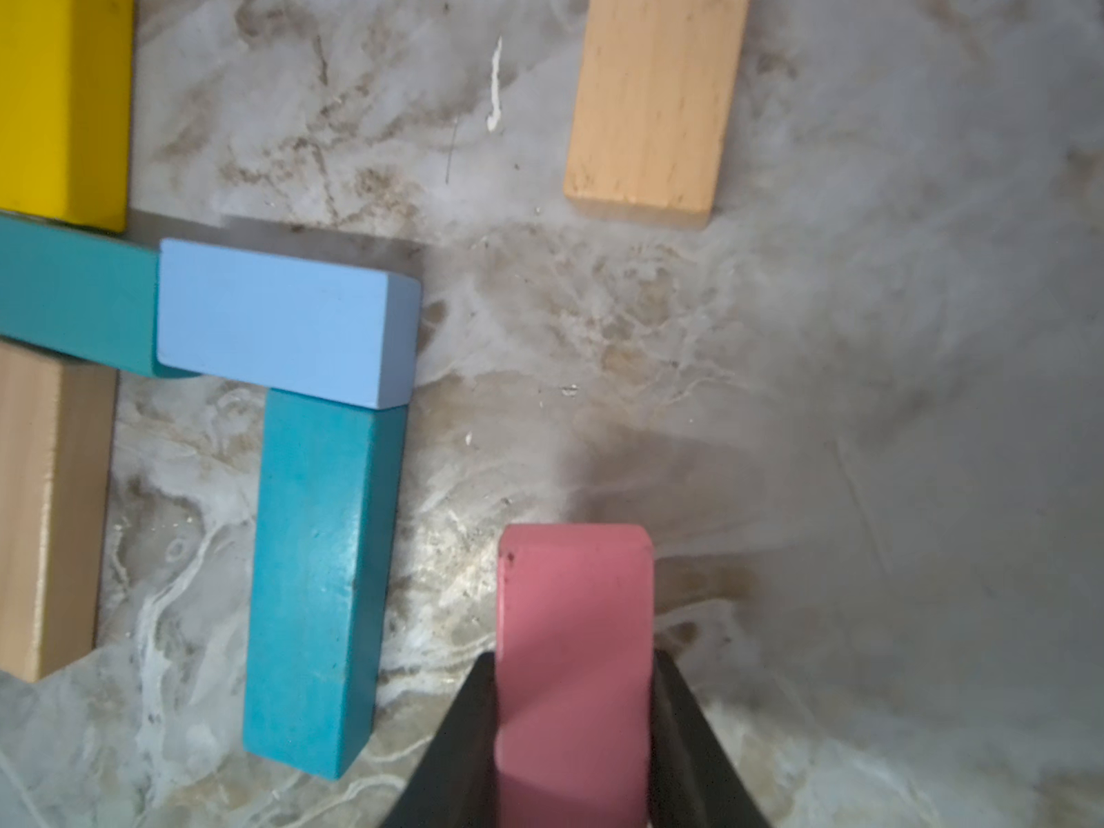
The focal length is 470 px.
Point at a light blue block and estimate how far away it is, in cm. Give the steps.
Location: (287, 323)
Edges: (159, 305), (415, 346)
Span in the image = √((415 − 159)² + (346 − 305)²) = 259 px
Actual span ≈ 6.2 cm
Distance = focal length × actual span ÷ span in the image = 470 × 6.2 ÷ 259 = 11.3 cm
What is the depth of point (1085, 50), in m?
0.09
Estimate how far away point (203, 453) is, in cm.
13.2
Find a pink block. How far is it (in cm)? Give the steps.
Location: (572, 573)
Edges: (496, 675), (651, 677)
Span in the image = √((651 − 496)² + (677 − 675)²) = 155 px
Actual span ≈ 2.7 cm
Distance = focal length × actual span ÷ span in the image = 470 × 2.7 ÷ 155 = 8.2 cm
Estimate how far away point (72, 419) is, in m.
0.12
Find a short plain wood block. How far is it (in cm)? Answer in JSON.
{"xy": [43, 398], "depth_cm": 12.2}
